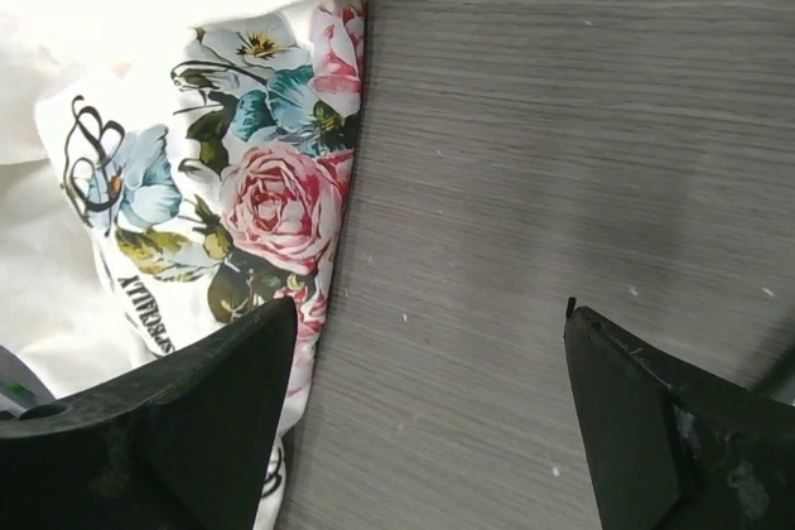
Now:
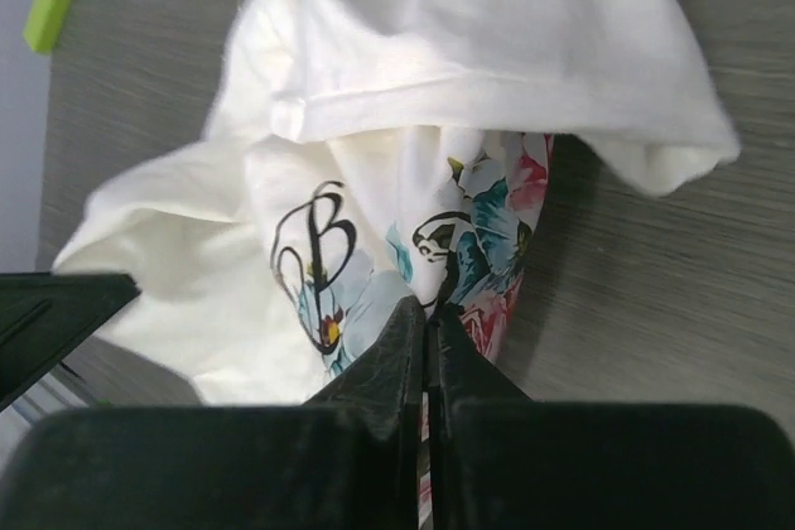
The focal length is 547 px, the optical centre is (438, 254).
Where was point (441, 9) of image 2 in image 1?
out of view
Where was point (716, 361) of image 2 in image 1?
[553, 251]
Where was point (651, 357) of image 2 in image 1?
[497, 256]
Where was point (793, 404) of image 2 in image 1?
[624, 283]
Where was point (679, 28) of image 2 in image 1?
out of view
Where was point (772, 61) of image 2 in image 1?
out of view
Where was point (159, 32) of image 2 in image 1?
out of view
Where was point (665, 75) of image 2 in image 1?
out of view
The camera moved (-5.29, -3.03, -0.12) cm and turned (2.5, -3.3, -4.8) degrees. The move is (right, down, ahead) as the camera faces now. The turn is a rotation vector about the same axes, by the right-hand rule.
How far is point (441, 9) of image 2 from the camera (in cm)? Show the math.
Same point in image 1: out of view, so can't triangulate
Depth by eye ~ 15.7 cm
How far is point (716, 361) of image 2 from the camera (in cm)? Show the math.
Same point in image 1: (553, 251)
Lens distortion: small
Corrected for the turn = (553, 251) rotated by (-2.5, 3.3, 4.8) degrees = (585, 286)
Parallax in x = 585 - 716 = -131 px
Pixels from centre = 585 - 438 = 147 px
Depth = (focal length * move right - pixels from centre * move ahead) / parallax = (547 * (-5.29) - 147 * (-0.12)) / (-131) = (-2893.63 - (-17.64)) / (-131) = -2875.99 / (-131) = 22.0 cm
